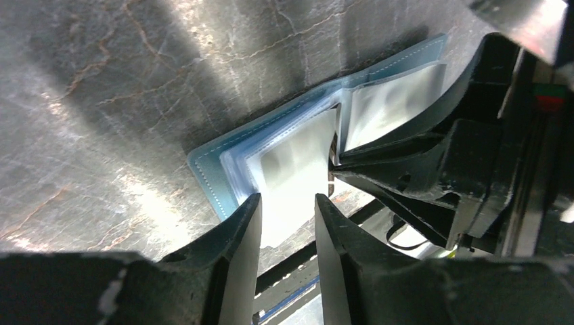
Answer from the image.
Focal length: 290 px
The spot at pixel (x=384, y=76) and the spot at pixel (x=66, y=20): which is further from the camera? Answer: the spot at pixel (x=384, y=76)
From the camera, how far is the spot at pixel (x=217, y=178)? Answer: approximately 5.8 inches
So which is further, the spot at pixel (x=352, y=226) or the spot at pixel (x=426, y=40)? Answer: the spot at pixel (x=426, y=40)
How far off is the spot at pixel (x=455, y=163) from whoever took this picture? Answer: approximately 3.2 inches
